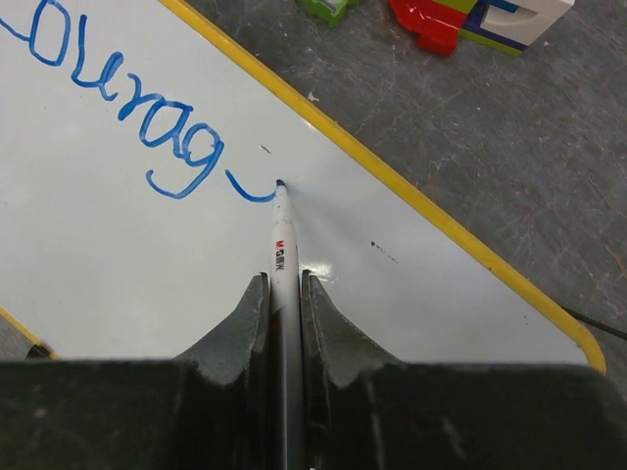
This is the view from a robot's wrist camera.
Depth order question: does the spot at 441,247 come after the spot at 103,330 going away from the camera?
A. Yes
B. No
B
Depth order question: does the spot at 455,21 come after the spot at 353,363 going away from the camera?
A. Yes
B. No
A
Depth order question: does the spot at 549,211 come after the spot at 546,323 going away from the camera?
A. No
B. Yes
B
Tell me the distance from the viewpoint to the spot at 598,65.
A. 42 centimeters
B. 124 centimeters
C. 72 centimeters
A
